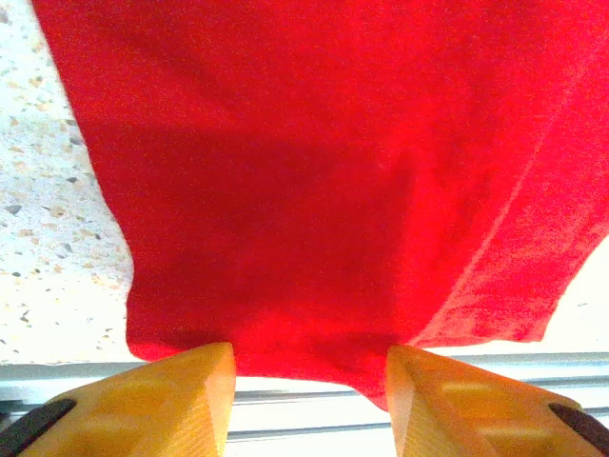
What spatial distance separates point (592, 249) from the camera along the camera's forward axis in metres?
0.127

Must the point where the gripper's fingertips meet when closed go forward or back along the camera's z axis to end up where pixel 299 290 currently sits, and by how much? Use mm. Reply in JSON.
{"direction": "forward", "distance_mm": 19}

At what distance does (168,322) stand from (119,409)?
0.149 feet

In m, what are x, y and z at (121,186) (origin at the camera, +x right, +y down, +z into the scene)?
(-0.045, -0.010, 0.091)

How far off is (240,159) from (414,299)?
0.069 metres

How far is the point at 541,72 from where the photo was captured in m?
0.088

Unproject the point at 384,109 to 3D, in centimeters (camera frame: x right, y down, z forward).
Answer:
(1.9, -2.9, 8.9)

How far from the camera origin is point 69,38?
7.4cm

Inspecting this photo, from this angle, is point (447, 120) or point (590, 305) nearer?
point (447, 120)

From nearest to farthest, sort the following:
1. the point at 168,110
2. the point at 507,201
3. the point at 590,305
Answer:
1. the point at 168,110
2. the point at 507,201
3. the point at 590,305

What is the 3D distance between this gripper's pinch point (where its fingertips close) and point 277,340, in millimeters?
27

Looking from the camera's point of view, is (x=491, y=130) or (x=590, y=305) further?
(x=590, y=305)

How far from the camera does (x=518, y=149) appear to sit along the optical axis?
9.8cm

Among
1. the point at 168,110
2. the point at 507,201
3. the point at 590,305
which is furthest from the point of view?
the point at 590,305

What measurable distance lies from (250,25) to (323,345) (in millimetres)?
94

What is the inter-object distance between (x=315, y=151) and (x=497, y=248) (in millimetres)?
68

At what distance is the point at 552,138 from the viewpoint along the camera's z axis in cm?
10.0

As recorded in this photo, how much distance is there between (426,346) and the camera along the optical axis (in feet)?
0.463

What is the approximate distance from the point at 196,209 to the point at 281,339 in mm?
50

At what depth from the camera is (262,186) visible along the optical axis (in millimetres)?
95

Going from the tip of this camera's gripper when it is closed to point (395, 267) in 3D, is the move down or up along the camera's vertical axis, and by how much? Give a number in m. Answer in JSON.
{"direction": "up", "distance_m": 0.023}

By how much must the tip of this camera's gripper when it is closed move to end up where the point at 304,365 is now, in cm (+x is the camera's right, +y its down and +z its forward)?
(-0.1, 1.1, 3.0)

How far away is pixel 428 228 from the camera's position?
0.106 meters

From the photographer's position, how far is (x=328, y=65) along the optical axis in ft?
0.270

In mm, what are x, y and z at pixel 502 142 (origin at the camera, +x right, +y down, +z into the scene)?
(52, -22, 96)

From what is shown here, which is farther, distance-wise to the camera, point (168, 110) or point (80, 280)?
point (80, 280)

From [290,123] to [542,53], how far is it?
6.1 centimetres
